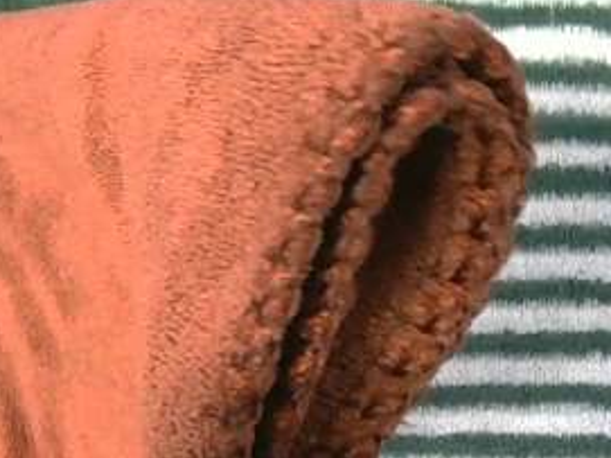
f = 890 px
Question: Estimate the camera's range to pixel (30,443).
Answer: That's 0.214m.

Question: Depth reading at pixel (68,314)?
Answer: 0.200m or so.

Question: i need the depth for pixel (474,443)
Answer: Pixel (474,443) sits about 0.262m away.

Question: Need depth of pixel (436,102) from the camera.
Answer: Depth: 0.073m.

Question: How far from the camera would you say pixel (485,3) is?
Answer: 0.260m from the camera.

Question: I'd like the distance from the camera to pixel (609,120).
Answer: Depth: 0.259m.

Question: What's the distance from my viewpoint to pixel (14,152)?
Answer: It's about 0.204m away.

